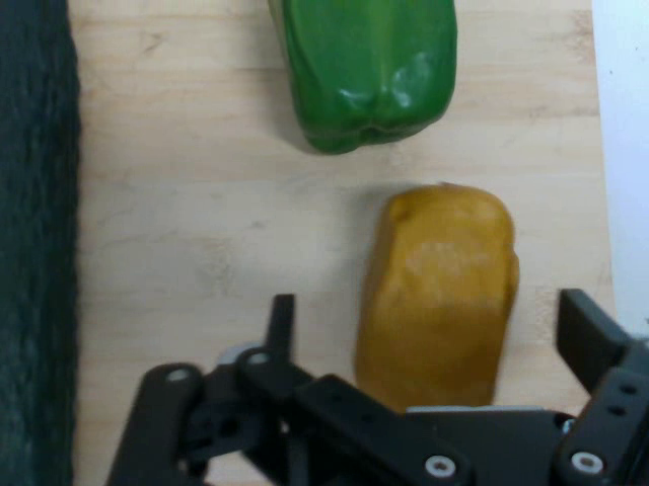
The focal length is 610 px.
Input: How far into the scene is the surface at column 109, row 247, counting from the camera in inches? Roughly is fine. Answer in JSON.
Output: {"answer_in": 10}
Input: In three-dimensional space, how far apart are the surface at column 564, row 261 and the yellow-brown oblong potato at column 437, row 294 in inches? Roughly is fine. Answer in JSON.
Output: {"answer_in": 3}
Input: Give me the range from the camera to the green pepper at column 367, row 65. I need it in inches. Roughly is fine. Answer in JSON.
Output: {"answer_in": 8}
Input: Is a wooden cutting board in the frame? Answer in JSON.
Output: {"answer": true}
